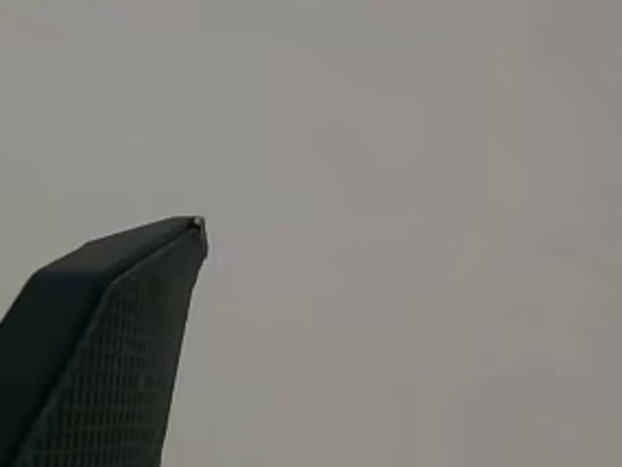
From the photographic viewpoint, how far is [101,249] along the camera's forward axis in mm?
88

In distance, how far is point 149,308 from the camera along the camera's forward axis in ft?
0.282

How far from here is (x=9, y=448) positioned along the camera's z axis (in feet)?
0.207

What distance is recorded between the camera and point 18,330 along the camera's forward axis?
0.240 feet
